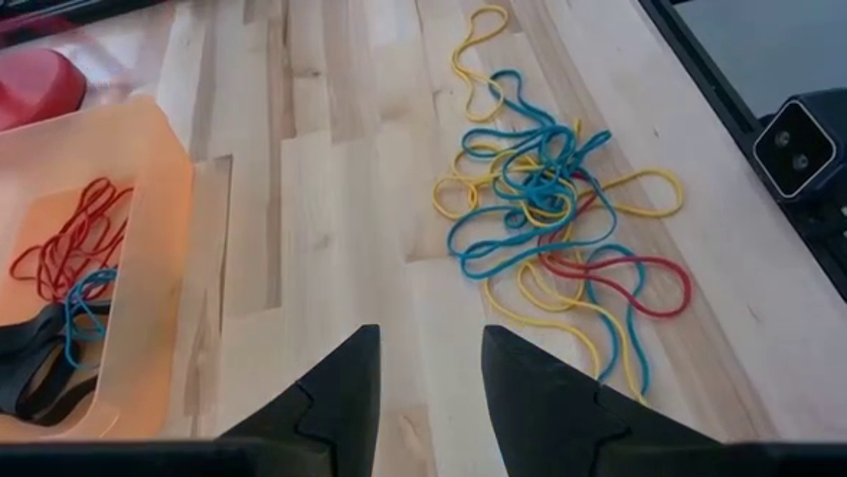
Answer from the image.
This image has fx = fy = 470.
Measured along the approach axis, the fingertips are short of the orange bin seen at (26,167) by 0.30 m.
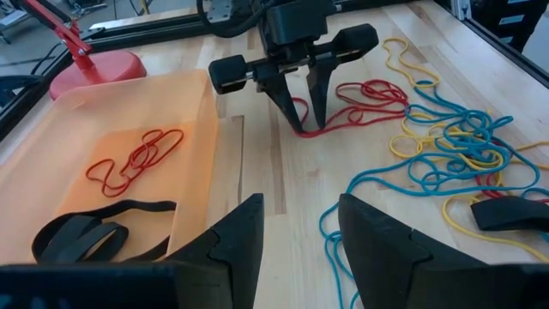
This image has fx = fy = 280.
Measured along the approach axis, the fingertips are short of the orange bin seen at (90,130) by 0.26 m.
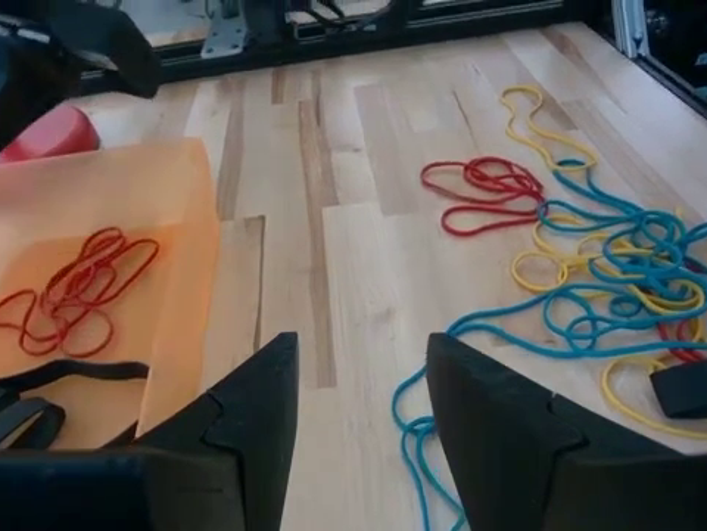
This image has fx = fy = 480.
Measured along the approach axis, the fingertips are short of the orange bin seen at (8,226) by 0.26 m.
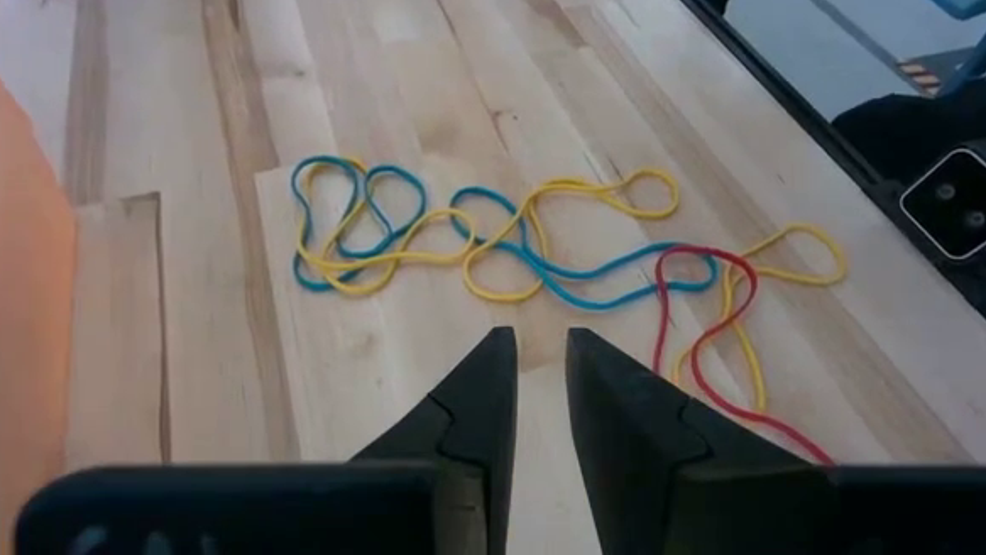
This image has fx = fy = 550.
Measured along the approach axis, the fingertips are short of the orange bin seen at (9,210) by 0.09 m.
